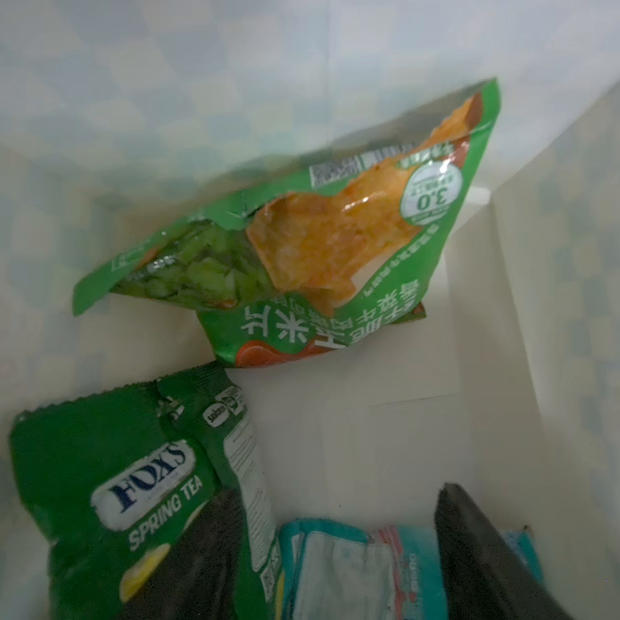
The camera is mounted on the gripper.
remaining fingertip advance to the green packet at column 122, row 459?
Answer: 1.4 cm.
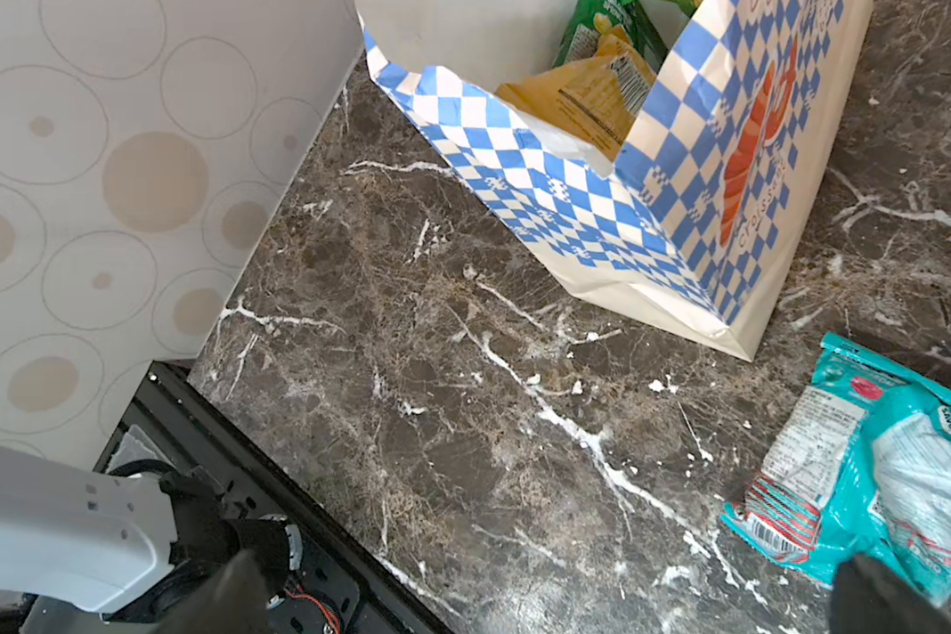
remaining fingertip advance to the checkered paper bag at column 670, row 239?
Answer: 16.3 cm.
